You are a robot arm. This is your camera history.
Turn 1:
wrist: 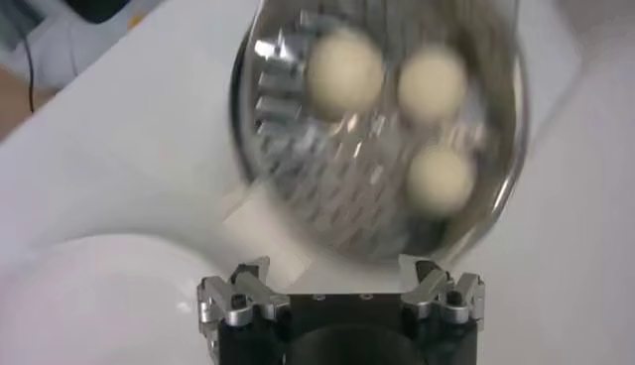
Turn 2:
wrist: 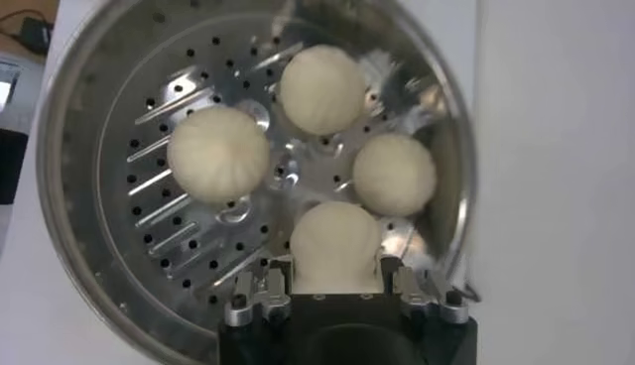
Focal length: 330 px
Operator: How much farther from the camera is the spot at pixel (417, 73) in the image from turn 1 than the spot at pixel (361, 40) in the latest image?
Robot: 0.046 meters
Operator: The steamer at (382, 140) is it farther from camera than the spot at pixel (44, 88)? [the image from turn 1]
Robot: nope
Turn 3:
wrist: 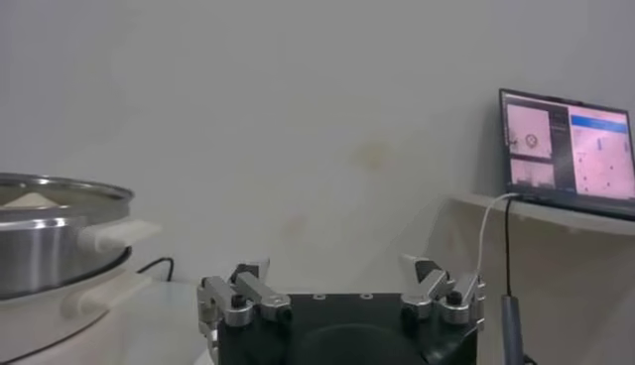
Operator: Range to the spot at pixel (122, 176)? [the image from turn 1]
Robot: 0.398 meters
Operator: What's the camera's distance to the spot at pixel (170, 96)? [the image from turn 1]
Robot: 0.416 meters
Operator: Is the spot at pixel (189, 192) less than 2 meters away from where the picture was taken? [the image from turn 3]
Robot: yep
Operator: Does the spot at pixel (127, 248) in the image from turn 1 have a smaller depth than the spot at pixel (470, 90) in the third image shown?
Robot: yep
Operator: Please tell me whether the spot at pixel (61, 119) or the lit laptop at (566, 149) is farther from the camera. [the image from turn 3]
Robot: the lit laptop at (566, 149)
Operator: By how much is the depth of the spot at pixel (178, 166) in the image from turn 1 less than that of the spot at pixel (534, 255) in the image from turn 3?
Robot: 0.102 meters
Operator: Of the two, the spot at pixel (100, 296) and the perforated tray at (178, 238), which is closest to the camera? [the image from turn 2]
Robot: the spot at pixel (100, 296)
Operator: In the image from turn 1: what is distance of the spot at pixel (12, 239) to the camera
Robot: 0.361 meters
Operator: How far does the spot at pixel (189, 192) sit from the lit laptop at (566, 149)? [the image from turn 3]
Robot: 0.870 meters
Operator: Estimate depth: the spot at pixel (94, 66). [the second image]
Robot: 0.207 meters
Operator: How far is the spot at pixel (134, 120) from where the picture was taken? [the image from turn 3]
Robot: 0.672 meters
